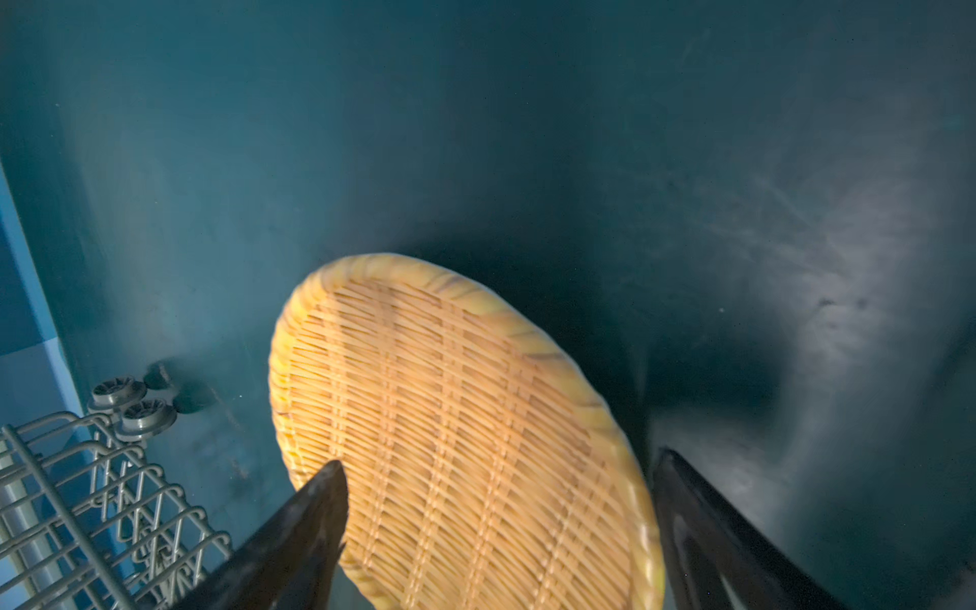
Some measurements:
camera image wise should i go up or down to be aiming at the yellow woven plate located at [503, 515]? Camera frame says down.
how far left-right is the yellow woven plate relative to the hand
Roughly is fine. Should be 6 mm right.
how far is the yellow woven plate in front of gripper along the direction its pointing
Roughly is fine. About 14 mm.
